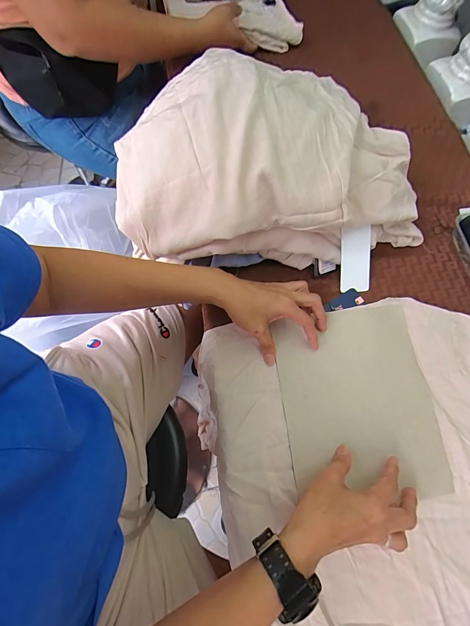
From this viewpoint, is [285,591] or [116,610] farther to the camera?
[116,610]

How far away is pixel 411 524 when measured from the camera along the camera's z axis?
34.2 cm

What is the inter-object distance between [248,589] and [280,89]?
1.814 feet

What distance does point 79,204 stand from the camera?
59.8 centimetres

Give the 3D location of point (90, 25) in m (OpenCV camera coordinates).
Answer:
(-0.222, -0.443, 0.482)

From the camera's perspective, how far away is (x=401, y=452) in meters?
0.41

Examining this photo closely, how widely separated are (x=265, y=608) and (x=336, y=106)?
577mm

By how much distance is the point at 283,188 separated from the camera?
37.2 cm

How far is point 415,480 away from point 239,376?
10.13 inches

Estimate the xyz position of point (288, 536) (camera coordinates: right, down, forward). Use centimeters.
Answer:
(5.1, 21.4, 29.8)

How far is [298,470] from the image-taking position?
1.294ft

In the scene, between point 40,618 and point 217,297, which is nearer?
point 40,618

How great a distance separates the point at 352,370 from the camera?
0.43 metres

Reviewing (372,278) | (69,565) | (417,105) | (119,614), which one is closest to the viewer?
(69,565)

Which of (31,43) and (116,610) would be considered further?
(31,43)

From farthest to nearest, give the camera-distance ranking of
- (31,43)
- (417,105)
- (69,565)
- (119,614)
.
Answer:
(417,105) → (31,43) → (119,614) → (69,565)

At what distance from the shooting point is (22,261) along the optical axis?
31.8cm

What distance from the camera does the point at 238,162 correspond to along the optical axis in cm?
36.5

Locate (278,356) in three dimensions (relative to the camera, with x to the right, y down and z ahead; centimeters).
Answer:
(6.2, 6.2, 44.3)

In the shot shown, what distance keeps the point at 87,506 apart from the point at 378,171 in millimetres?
513

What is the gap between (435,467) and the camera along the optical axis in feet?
1.33

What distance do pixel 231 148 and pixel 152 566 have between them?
55.5cm

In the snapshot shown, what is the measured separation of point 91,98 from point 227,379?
725 mm
